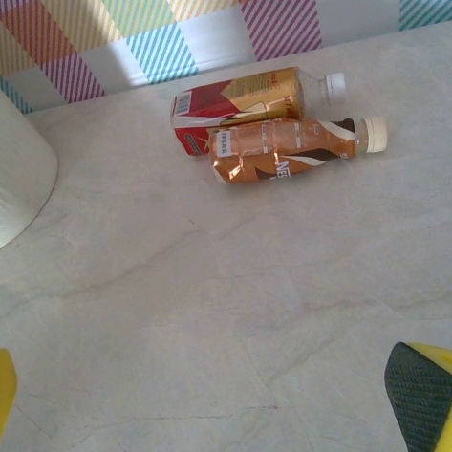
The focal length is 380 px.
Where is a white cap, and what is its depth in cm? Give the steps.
Pixel: (376, 124)
Edges: (375, 117), (377, 151)
Size in pixels = sqrt((377 - 375)^2 + (151 - 117)^2) = 34 px
Actual size: about 3.0 cm
Depth = focal length * actual size / size in pixels = 380 * 3.0 / 34 = 33.5 cm
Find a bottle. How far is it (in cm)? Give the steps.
Pixel: (266, 150)
Edges: (211, 158), (386, 132)
Size in pixels = sqrt((386 - 211)^2 + (158 - 132)^2) = 177 px
Actual size: about 16.1 cm
Depth = focal length * actual size / size in pixels = 380 * 16.1 / 177 = 34.6 cm
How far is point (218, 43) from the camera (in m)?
0.51
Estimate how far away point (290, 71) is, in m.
0.38
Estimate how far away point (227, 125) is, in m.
0.40
